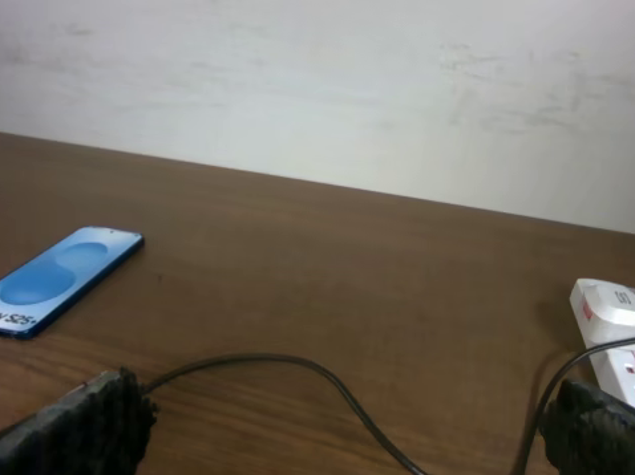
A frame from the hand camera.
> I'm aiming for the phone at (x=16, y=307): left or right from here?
left
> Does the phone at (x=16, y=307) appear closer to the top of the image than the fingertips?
yes
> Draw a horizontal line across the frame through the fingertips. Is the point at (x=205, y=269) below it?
no
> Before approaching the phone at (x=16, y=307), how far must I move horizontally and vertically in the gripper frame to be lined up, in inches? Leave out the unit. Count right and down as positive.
-10.7, 4.8
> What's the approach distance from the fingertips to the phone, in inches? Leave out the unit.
8.5
